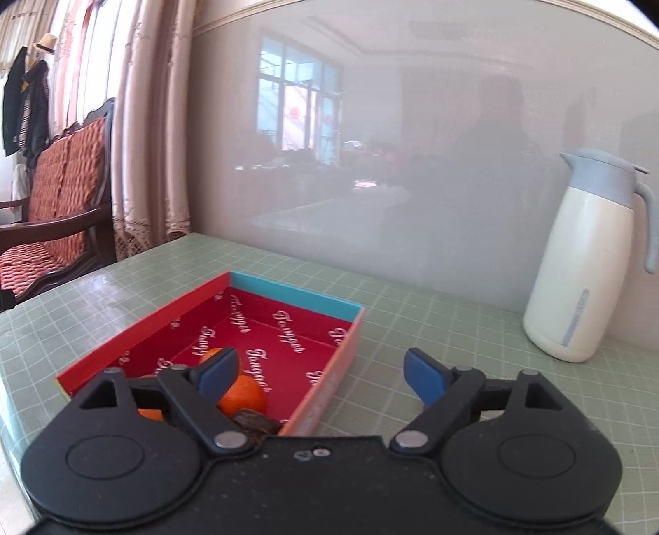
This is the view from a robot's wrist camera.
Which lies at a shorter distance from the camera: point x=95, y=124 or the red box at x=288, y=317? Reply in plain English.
Should be the red box at x=288, y=317.
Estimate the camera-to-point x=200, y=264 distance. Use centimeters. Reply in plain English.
Depth: 50.9 cm.
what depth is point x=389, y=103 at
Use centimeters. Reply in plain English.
About 42.9 cm.
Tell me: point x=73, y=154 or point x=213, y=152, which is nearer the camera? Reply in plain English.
Point x=213, y=152 is closest.
